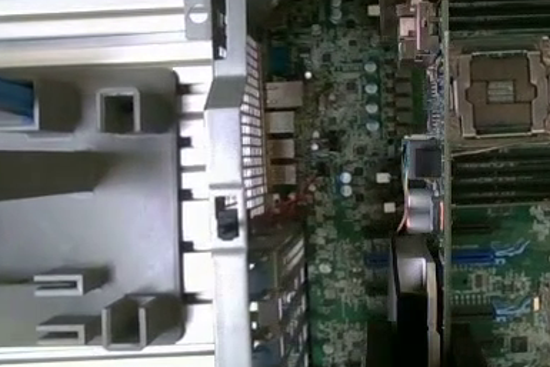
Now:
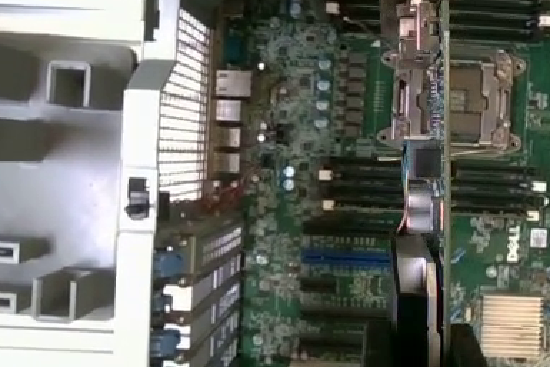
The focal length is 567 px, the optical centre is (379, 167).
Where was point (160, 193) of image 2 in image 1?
[247, 210]
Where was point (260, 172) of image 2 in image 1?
[316, 180]
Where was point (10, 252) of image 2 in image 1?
[74, 284]
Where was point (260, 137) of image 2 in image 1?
[314, 146]
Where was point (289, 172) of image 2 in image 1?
[345, 178]
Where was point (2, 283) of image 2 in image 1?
[68, 316]
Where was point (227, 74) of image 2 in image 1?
[278, 86]
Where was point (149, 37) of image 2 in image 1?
[217, 55]
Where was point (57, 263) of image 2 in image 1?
[119, 291]
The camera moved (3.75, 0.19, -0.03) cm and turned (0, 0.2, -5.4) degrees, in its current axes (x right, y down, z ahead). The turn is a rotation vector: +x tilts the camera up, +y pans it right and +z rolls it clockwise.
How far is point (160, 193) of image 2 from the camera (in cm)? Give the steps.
Match in image 1: (247, 210)
Lens distortion: small
With the camera's turn undone = (247, 210) rotated by (0, -0.2, 5.4) degrees = (241, 197)
Disparity in x = 241 - 160 = 81 px
Pixels from centre = 241 - 379 = -138 px
Depth = (focal length · move right - pixels from centre · move ahead) / disparity = (567 · 3.75 - (-138) · (-0.03)) / 81 = (2126.25 - 4.14) / 81 = 2122.11 / 81 = 26.2 cm
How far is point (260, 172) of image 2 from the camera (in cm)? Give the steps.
Match in image 1: (316, 180)
Lens distortion: small
With the camera's turn undone = (316, 180) rotated by (0, -0.2, 5.4) degrees = (313, 174)
Disparity in x = 313 - 260 = 53 px
Pixels from centre = 313 - 379 = -66 px
Depth = (focal length · move right - pixels from centre · move ahead) / disparity = (567 · 3.75 - (-66) · (-0.03)) / 53 = (2126.25 - 1.98) / 53 = 2124.27 / 53 = 40.1 cm
